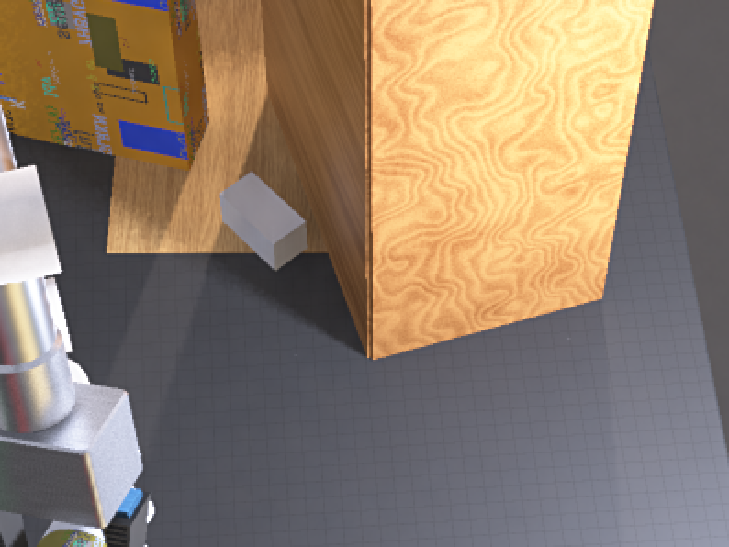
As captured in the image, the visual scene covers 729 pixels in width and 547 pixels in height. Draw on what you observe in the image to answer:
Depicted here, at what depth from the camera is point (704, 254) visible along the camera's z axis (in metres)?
2.372

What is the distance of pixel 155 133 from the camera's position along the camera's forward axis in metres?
1.639

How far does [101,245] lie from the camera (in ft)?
5.337

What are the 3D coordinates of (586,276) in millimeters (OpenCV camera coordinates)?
(178, 2, 1557)

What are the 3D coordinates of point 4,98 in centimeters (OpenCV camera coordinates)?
(-30.7, -14.9, 165.6)

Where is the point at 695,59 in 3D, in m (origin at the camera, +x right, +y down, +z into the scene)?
(0.430, -0.278, 2.552)

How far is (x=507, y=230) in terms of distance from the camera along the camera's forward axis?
57.88 inches

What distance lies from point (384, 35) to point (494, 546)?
0.425 m

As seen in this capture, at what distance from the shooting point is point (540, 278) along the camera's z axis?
5.046 ft

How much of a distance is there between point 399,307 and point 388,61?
0.949 ft

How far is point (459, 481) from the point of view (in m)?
1.494

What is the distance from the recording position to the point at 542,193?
1446 mm

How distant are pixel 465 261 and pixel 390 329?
89mm

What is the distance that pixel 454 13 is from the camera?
4.114ft

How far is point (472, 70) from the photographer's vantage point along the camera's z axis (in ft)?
4.284
